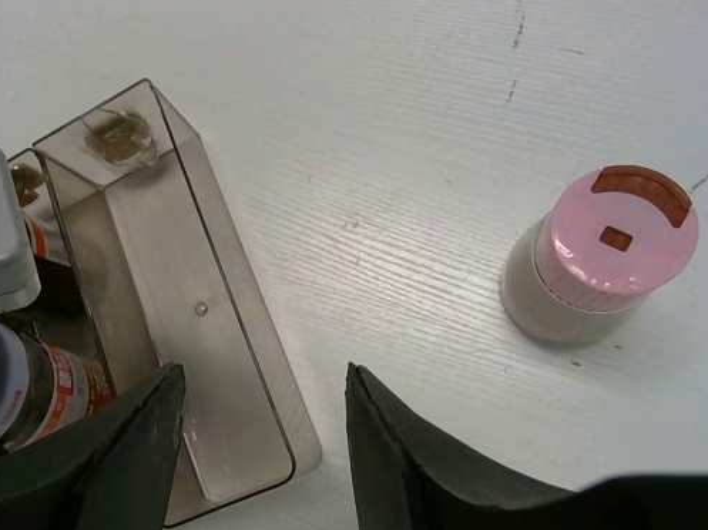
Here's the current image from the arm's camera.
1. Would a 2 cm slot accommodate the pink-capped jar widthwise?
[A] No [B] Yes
[A]
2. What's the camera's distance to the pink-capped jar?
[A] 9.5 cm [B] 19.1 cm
[B]
